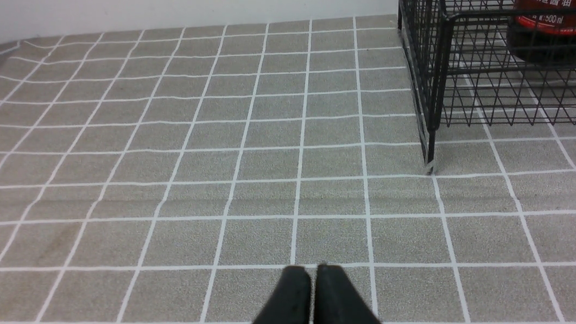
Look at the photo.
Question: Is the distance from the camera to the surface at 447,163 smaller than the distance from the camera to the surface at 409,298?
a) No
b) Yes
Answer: a

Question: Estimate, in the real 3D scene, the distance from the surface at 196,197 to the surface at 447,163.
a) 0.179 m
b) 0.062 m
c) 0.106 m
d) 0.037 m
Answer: a

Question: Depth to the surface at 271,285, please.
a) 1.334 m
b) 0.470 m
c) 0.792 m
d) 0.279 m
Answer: d

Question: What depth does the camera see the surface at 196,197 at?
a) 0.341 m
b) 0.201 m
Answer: a

